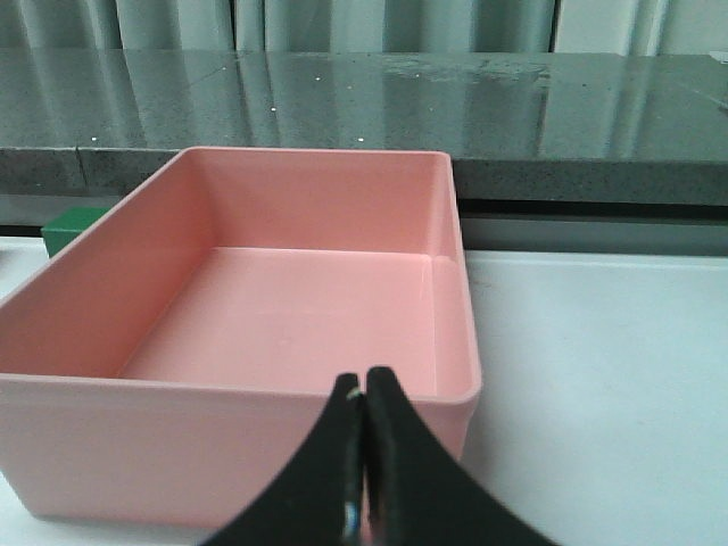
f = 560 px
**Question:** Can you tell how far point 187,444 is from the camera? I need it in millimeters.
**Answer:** I'd estimate 250mm.

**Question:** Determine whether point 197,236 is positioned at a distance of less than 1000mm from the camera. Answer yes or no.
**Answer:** Yes.

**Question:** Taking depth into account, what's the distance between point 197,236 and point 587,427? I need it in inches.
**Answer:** Close to 14.0in.

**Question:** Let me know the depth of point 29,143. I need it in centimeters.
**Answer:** Its depth is about 53.9cm.

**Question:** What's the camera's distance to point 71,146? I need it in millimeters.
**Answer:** Close to 531mm.

